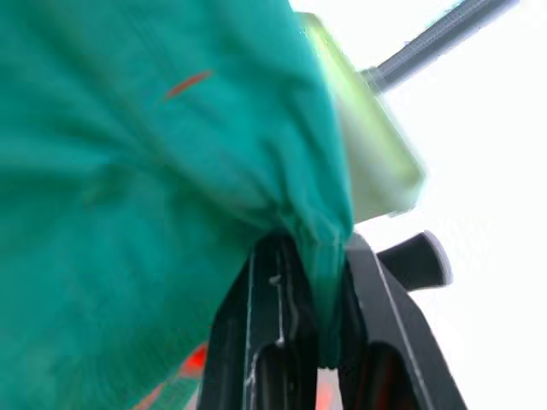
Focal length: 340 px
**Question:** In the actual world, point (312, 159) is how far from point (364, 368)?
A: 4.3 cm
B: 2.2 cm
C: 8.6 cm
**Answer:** A

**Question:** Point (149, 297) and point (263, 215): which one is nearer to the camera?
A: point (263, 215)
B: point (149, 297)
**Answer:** A

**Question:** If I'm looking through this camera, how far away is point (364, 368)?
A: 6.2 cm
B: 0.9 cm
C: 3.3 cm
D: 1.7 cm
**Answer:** A

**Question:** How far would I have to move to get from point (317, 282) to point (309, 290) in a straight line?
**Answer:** 0.4 cm

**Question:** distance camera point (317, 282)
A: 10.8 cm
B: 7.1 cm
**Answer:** B

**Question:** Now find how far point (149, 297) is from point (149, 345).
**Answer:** 1.4 cm

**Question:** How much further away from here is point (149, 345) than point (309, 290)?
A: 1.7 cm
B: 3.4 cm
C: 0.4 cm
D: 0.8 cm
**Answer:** B

